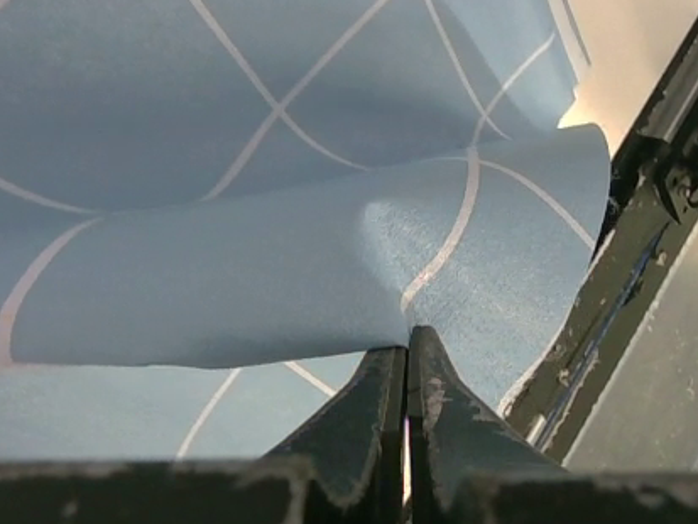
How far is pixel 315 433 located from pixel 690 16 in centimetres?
45.1

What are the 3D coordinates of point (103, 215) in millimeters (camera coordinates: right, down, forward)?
(-76, -15, 214)

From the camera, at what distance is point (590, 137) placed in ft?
0.64

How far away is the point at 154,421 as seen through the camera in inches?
10.15

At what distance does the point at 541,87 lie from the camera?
33.9cm

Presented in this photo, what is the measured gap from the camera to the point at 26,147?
199 mm

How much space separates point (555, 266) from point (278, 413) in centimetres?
16.5

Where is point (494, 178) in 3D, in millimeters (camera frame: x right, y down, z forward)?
(39, -23, 174)

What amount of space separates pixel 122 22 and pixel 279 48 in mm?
56

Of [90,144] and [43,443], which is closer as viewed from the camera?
[90,144]

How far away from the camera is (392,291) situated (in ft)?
0.51

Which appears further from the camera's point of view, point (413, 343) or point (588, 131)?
point (588, 131)

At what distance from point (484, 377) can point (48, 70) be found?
0.15m

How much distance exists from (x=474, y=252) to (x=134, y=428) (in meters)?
0.15

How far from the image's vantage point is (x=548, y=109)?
1.141 ft

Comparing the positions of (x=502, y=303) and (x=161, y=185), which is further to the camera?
(x=161, y=185)

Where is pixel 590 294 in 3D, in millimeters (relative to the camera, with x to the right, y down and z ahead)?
(169, 23, 448)

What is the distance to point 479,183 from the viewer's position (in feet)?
0.56

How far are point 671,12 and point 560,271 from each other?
0.32 metres

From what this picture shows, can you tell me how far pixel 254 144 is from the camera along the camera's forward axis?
245 millimetres

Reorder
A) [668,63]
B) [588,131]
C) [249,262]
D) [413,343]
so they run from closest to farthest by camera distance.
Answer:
[413,343]
[249,262]
[588,131]
[668,63]

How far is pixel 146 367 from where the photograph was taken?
0.25 metres

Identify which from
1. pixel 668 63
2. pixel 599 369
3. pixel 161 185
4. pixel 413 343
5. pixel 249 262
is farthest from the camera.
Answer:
pixel 599 369
